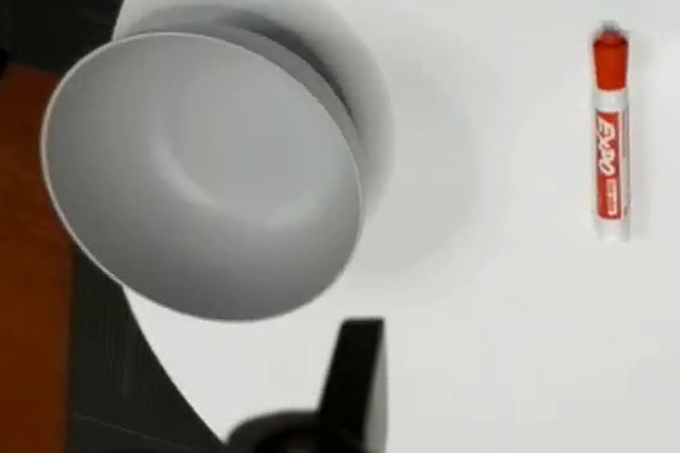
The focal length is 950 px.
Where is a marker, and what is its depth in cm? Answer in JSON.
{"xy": [610, 49], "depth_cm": 48.0}
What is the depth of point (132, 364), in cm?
160.4
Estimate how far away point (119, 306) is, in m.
1.539
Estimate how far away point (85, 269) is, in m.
1.502
